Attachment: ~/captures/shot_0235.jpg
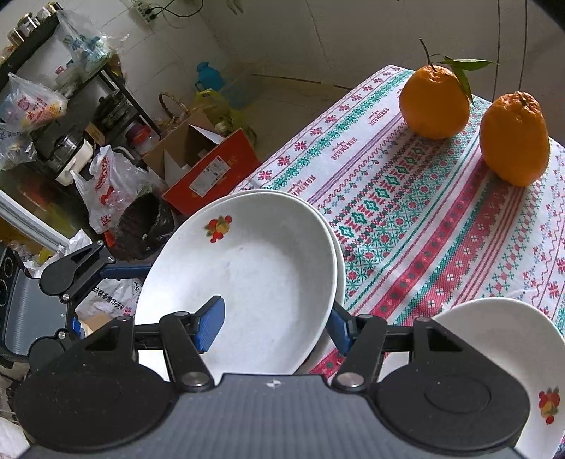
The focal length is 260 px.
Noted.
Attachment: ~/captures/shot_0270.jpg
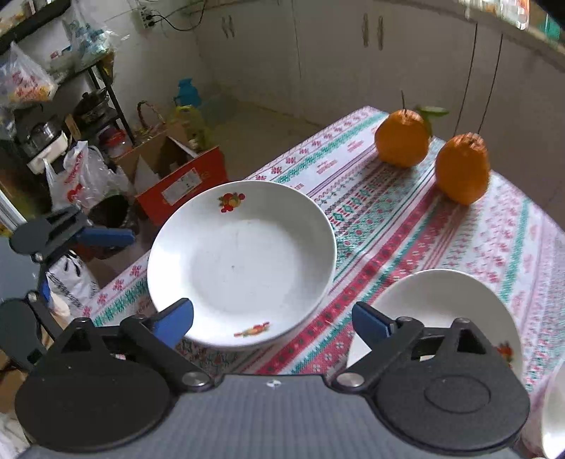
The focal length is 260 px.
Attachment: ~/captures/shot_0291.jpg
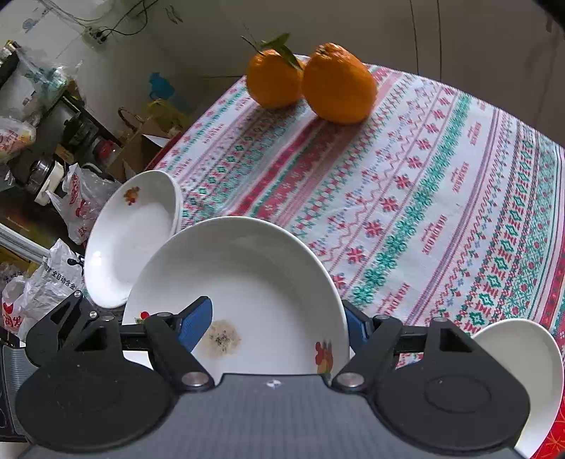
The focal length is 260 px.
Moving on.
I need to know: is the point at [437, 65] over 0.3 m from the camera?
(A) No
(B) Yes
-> B
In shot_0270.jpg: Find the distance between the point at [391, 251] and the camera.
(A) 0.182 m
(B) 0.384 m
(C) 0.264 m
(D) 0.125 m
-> C
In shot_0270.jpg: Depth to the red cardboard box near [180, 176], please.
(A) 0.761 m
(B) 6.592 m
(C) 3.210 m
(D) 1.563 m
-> A
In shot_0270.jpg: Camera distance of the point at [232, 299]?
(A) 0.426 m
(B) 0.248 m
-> B
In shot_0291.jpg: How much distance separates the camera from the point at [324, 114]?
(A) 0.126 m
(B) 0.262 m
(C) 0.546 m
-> B
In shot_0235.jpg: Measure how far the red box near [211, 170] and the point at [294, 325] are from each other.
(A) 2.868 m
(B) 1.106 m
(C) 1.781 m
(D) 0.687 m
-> D
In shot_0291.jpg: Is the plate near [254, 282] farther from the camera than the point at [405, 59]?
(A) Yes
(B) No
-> B
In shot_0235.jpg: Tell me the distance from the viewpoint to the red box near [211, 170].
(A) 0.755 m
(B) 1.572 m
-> A
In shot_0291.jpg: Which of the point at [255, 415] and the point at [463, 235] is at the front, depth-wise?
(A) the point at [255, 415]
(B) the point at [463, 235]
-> A
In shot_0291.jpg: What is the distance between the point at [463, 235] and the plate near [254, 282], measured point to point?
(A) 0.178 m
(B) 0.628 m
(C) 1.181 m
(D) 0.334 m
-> A
